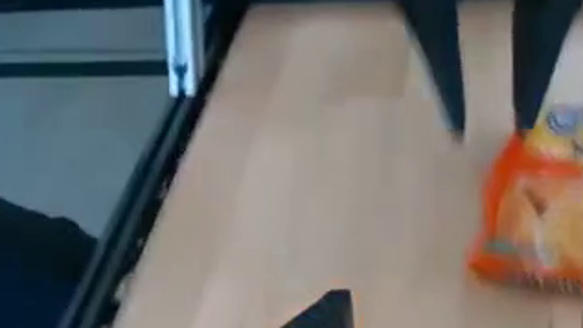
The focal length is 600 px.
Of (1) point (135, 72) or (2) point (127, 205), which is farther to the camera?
(1) point (135, 72)

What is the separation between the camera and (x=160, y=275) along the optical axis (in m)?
0.358

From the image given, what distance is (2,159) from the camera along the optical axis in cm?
180.7

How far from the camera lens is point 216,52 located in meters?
0.485

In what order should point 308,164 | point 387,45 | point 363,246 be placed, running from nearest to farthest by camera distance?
point 363,246, point 308,164, point 387,45

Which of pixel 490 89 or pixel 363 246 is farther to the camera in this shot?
pixel 490 89

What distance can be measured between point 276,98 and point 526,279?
0.222m

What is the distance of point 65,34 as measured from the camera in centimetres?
217.6

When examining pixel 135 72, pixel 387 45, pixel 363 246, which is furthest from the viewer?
pixel 135 72

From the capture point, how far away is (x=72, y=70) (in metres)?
2.020

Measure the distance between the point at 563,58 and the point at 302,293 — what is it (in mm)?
240

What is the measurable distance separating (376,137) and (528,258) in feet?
0.453

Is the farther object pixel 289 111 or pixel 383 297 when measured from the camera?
pixel 289 111

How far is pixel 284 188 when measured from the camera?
14.92 inches

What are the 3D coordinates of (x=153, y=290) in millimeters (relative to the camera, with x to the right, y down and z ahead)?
(-76, 71, 352)

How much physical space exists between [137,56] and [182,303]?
1749 millimetres

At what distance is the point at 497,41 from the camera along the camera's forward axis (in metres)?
0.421

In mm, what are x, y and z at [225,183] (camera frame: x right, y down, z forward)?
(-40, 13, 394)

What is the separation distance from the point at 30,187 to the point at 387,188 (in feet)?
5.003

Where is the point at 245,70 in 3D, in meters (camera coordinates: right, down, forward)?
(-0.031, -0.067, 0.468)

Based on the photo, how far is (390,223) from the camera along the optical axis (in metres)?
0.340

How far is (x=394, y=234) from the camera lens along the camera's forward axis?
334mm

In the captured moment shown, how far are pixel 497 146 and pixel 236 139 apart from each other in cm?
17.2
